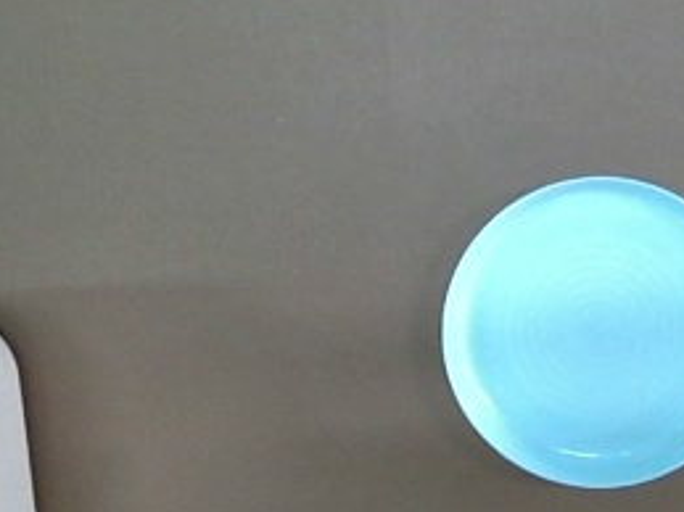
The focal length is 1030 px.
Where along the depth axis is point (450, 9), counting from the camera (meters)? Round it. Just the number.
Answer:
0.59
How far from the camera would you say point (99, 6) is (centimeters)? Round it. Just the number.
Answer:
63
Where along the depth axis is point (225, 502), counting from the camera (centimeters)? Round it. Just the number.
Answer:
66
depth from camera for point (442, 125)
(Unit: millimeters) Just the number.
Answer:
603
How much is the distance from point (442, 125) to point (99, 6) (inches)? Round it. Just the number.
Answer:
9
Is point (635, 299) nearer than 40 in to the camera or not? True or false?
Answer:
True.
